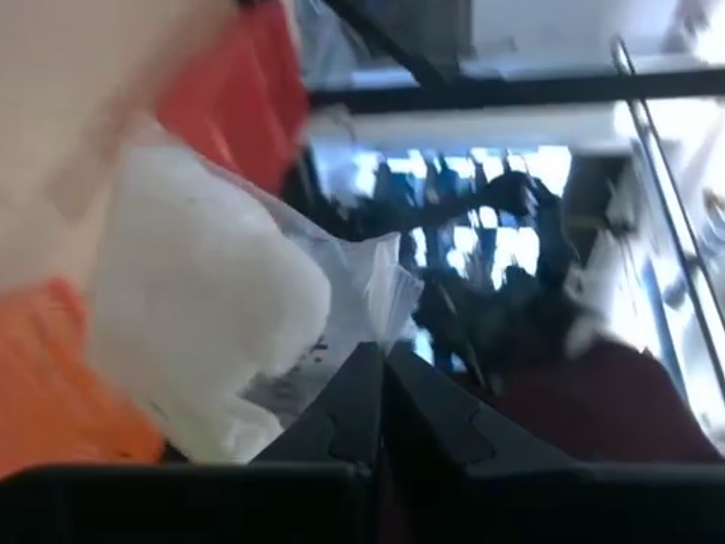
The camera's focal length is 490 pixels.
Question: Could you tell me how far apart point (222, 109) and the packet located at (203, 316) really are?
Answer: Roughly 35.7 centimeters.

Question: Let me know the depth of the packet located at (203, 316).
Answer: Roughly 14.7 centimeters.

Question: Tell me the distance from the viewpoint to point (319, 484).
Answer: Roughly 3.3 centimeters.

Question: What's the depth to point (721, 346)?
Answer: Roughly 288.8 centimeters.

Question: From the camera, how far is point (133, 197)?
Answer: Roughly 14.5 centimeters.

Question: Find the distance between point (222, 109) and the camera.
Answer: Roughly 45.2 centimeters.

Question: Depth to point (209, 339), please.
Answer: Roughly 14.7 centimeters.

